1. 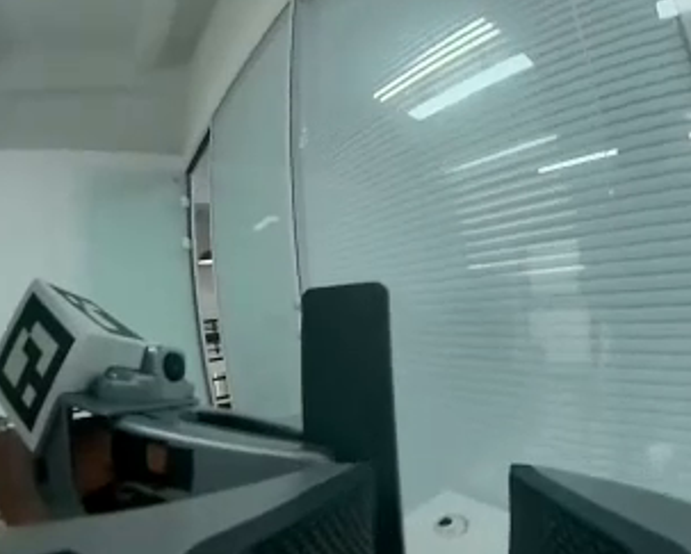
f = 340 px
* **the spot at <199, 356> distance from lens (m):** 2.903
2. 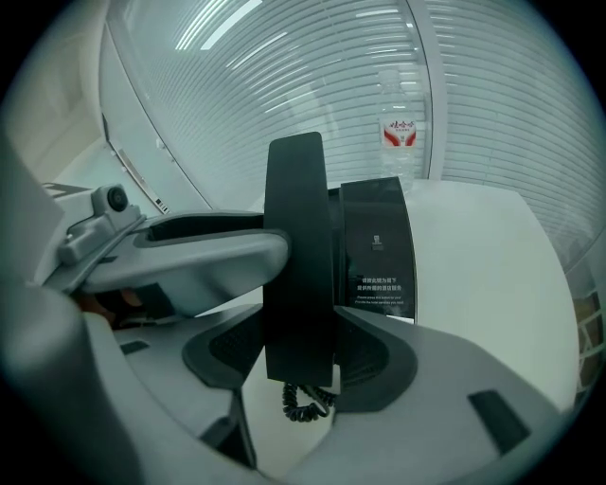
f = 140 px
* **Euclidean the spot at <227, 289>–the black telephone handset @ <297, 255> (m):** 0.048
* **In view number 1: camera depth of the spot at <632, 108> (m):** 0.359
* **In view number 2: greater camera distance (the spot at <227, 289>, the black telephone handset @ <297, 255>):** black telephone handset @ <297, 255>
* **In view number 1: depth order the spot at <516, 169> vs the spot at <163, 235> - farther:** spot at <163, 235>
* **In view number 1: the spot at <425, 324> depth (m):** 0.719
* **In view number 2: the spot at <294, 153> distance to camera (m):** 0.105
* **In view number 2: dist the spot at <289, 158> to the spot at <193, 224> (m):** 0.091
